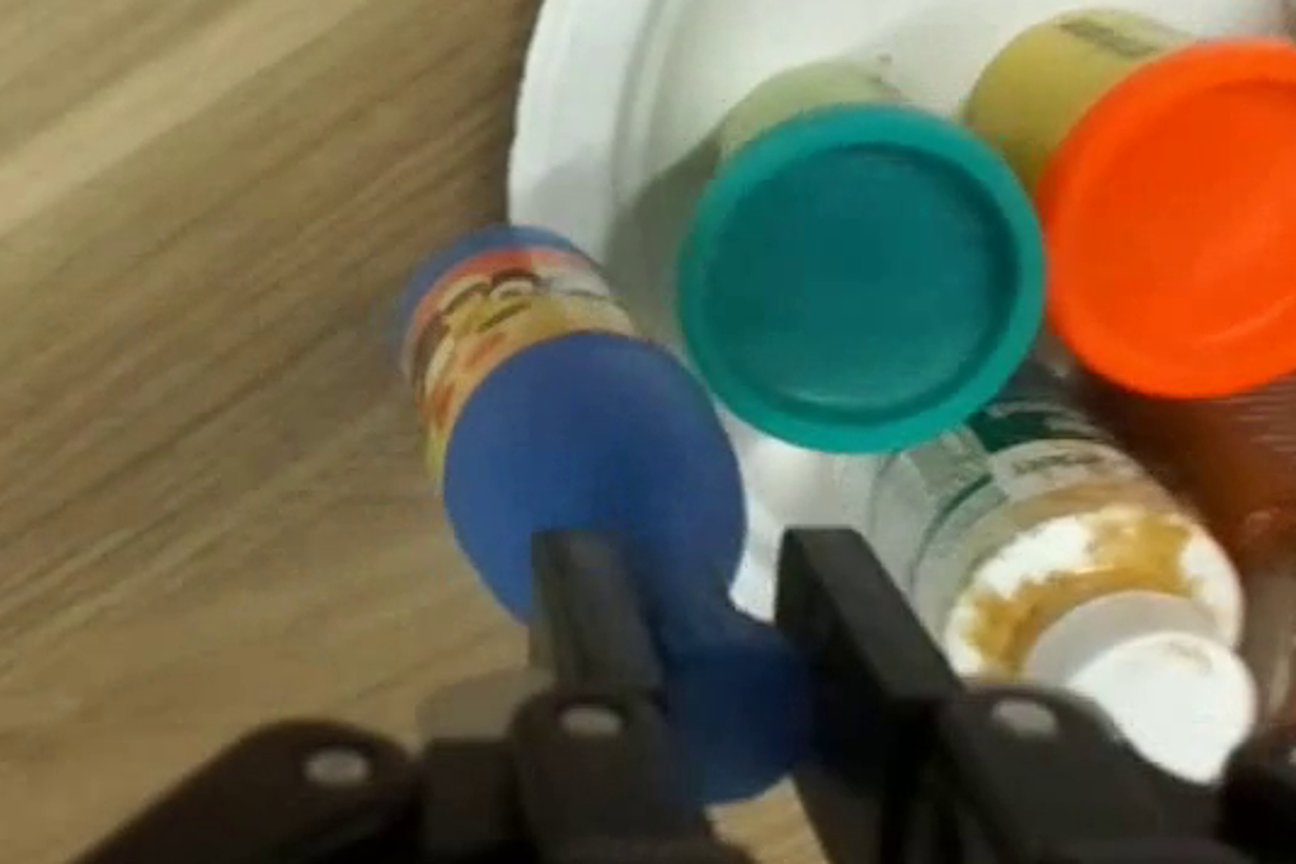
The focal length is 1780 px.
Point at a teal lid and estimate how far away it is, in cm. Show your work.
Location: (867, 251)
Edges: (678, 279), (1044, 279)
Size in the image = 1044 - 678 = 366 px
Actual size ≈ 5.0 cm
Distance = focal length · actual size / size in the image = 1780 · 5.0 / 366 = 24.3 cm
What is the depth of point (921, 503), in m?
0.273
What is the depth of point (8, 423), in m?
0.320
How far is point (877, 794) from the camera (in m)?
0.139
